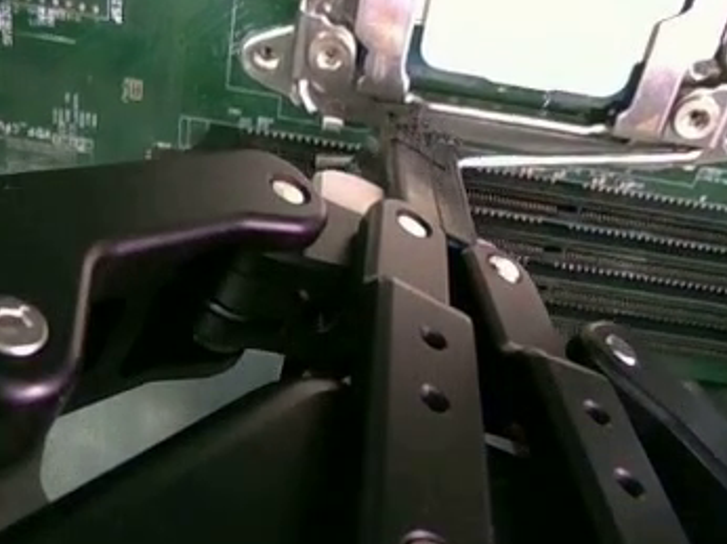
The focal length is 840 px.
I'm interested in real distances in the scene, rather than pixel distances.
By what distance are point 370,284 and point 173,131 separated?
0.266 ft

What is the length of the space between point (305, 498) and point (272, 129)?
0.335ft

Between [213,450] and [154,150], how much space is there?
105 millimetres

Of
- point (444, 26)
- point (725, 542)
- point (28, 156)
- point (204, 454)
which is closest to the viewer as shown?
point (204, 454)

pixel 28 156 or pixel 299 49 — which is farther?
pixel 28 156

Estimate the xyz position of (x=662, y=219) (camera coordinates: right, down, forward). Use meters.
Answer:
(0.062, -0.011, 0.174)

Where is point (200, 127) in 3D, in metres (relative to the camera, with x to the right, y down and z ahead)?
(-0.033, -0.029, 0.166)

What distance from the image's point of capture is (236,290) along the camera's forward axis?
0.364ft

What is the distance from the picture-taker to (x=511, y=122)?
157 millimetres

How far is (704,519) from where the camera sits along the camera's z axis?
10.2 cm

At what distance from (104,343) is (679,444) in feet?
0.24

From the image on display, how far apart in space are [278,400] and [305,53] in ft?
0.27

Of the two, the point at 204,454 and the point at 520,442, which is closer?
the point at 204,454

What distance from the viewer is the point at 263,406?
0.283 feet

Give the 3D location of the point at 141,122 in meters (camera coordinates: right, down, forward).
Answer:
(-0.045, -0.030, 0.166)

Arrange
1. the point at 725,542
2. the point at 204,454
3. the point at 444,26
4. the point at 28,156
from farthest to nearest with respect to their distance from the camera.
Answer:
the point at 28,156 > the point at 444,26 > the point at 725,542 > the point at 204,454

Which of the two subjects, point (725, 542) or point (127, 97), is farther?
point (127, 97)

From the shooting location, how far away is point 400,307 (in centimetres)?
9.8

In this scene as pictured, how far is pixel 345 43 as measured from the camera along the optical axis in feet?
0.49

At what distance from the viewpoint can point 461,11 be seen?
143mm

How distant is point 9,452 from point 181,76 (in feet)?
0.34

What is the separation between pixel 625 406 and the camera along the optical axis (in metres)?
0.11

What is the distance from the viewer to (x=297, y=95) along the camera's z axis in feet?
0.52
